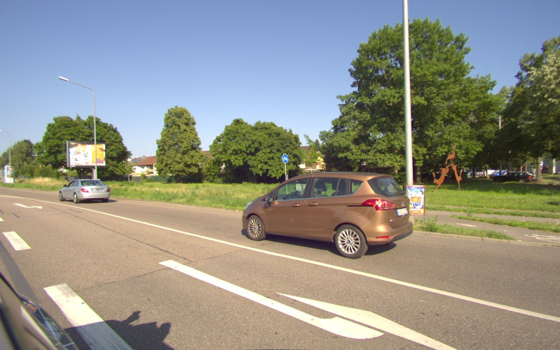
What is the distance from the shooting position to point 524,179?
126 feet

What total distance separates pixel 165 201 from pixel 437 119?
31.3 m

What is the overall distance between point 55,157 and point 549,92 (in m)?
77.1

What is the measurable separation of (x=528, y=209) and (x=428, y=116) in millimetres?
26776

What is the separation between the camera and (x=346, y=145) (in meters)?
36.5

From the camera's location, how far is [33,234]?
778 centimetres

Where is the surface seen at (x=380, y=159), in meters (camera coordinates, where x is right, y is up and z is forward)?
(12.16, 1.62, 33.73)

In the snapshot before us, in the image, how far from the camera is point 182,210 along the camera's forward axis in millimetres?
13349

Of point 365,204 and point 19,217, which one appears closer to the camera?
point 365,204

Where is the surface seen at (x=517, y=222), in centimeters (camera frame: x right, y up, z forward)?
(715, -139, 861)

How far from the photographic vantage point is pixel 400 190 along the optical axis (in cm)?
473

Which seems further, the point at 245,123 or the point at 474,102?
the point at 245,123

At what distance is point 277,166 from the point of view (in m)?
43.9

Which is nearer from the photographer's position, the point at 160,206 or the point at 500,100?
the point at 160,206

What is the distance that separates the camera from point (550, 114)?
21.1 m

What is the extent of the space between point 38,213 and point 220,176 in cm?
4756

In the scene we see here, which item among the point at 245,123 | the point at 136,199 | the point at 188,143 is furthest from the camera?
the point at 188,143

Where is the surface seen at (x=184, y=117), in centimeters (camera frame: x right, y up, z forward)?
(-1758, 1056, 5616)

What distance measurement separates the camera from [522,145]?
34.6m

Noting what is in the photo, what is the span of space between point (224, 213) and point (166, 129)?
4922 cm

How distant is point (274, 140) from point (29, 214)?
35.1 meters

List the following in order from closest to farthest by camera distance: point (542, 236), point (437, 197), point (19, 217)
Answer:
point (437, 197) → point (542, 236) → point (19, 217)

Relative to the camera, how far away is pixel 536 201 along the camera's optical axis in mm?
14290
